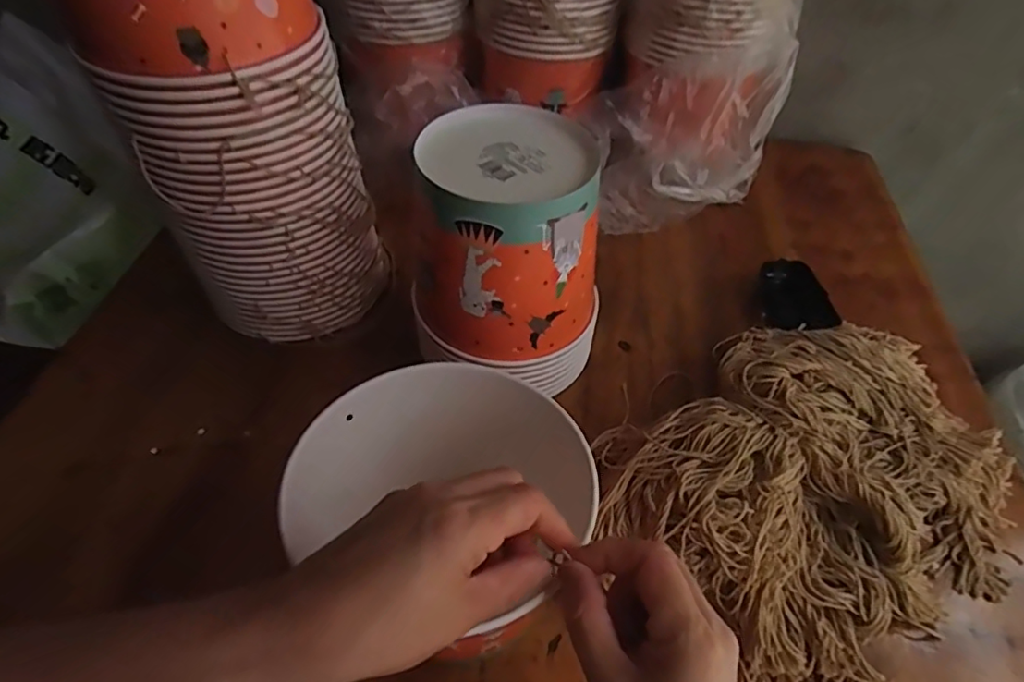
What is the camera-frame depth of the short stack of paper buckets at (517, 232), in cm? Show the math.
Edges: (523, 104), (517, 379)
Physical size across the line of sight ≈ 22.2 cm
Size in the image = √((523 - 517)² + (379 - 104)²) = 275 px
Focal length ≈ 560 px
Distance = focal length × physical size / size in the image = 560 × 22.2 / 275 = 45.2 cm
